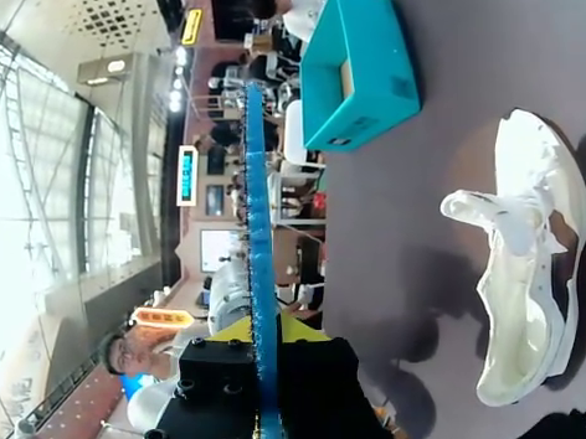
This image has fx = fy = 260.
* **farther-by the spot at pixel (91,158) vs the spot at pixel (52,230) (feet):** 3.7
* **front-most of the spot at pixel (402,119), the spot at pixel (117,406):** spot at pixel (402,119)
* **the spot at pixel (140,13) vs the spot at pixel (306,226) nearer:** spot at pixel (306,226)
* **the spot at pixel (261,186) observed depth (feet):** 0.3
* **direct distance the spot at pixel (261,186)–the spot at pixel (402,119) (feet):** 1.6
